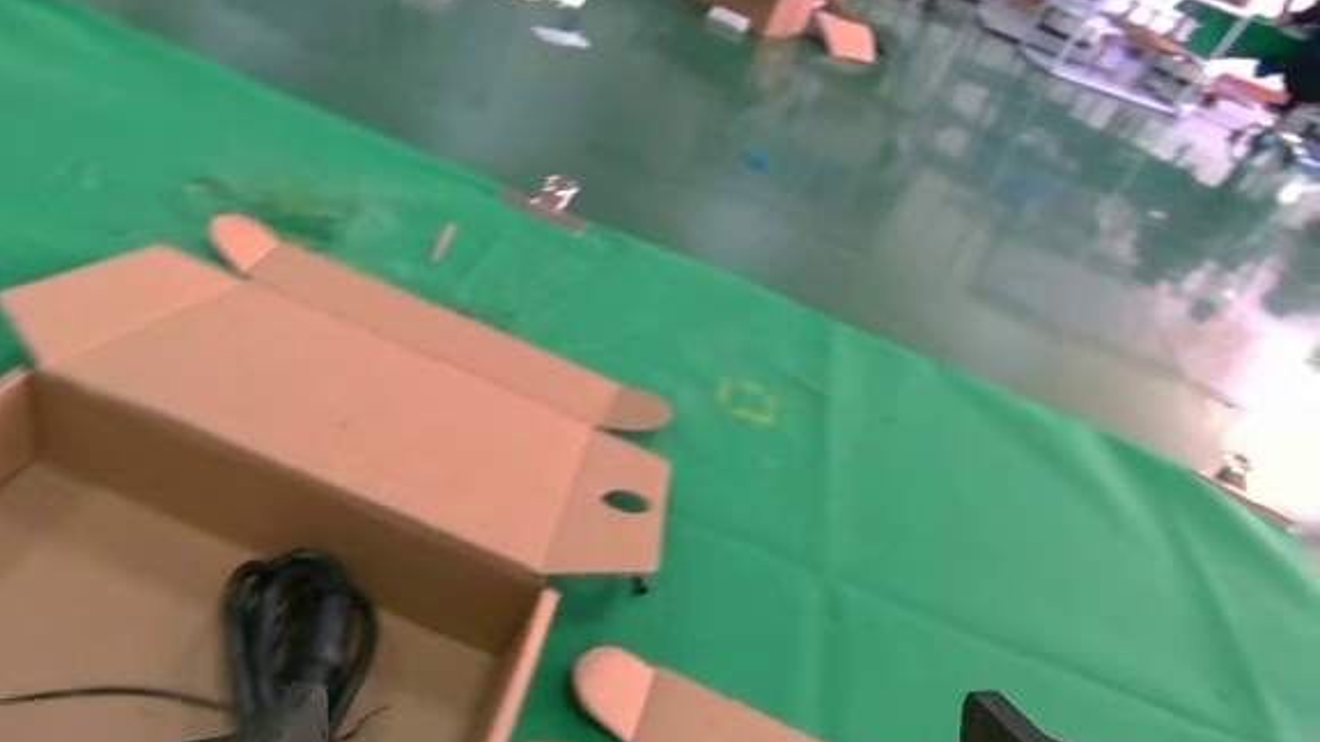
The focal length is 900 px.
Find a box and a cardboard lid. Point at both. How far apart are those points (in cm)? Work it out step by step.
Box: at (200, 426), depth ≈ 38.1 cm
Cardboard lid: at (154, 331), depth ≈ 44.4 cm
Difference in the image plane ≈ 6.4 cm
Depth difference = 44.4 - 38.1 = 6.3 cm
Total distance = sqrt(difference in the image plane^2 + depth difference^2) = sqrt(6.4^2 + 6.3^2) = 9.0 cm
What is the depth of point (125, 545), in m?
0.383
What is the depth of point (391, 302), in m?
0.574
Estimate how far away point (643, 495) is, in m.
0.463
